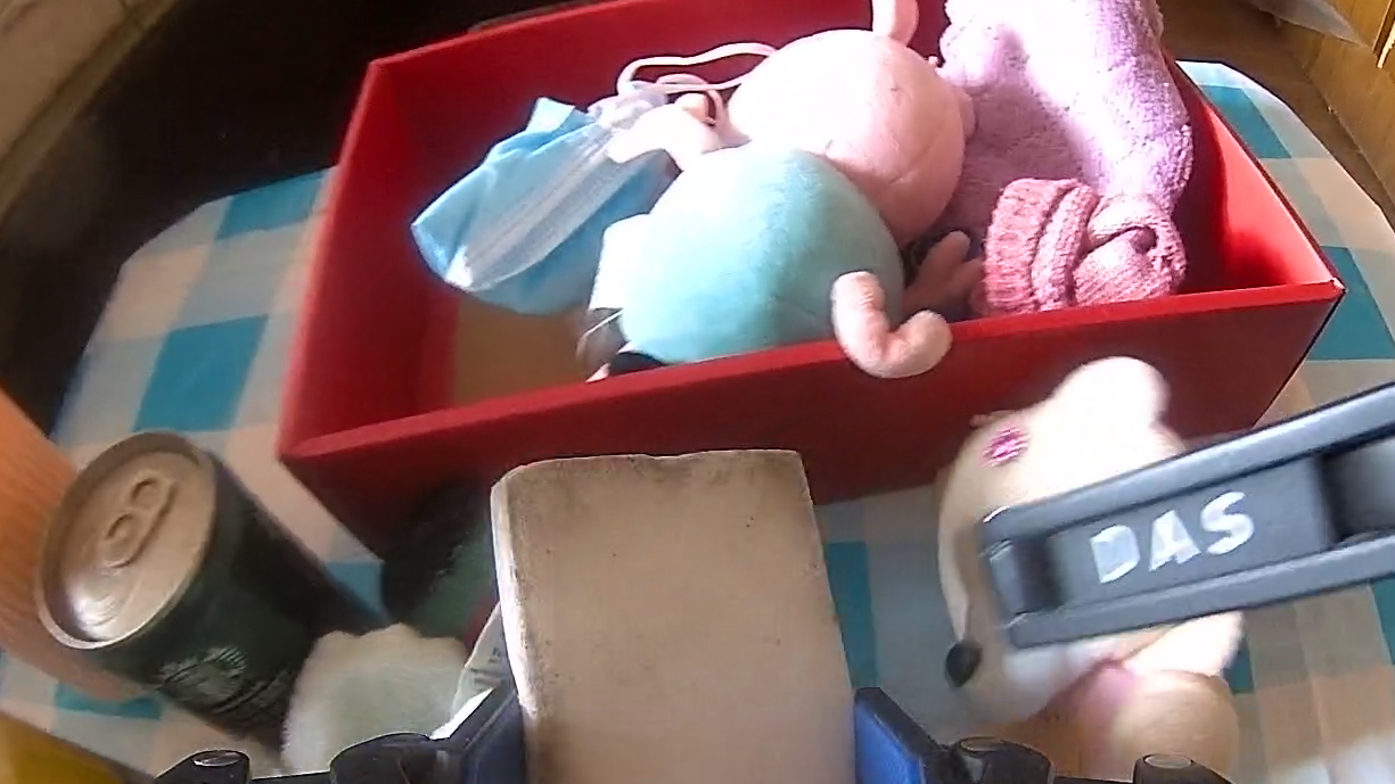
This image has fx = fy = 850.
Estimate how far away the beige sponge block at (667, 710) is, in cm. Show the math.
Physical size ≈ 5.3 cm
Edge pixels: (525, 736), (849, 679)
Apparent size = √((849 - 525)² + (736 - 679)²) = 329 px
Distance = focal length × physical size / apparent size = 850 × 5.3 / 329 = 13.7 cm
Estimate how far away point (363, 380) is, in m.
0.223
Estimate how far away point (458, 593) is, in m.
0.186
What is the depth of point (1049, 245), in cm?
18.6
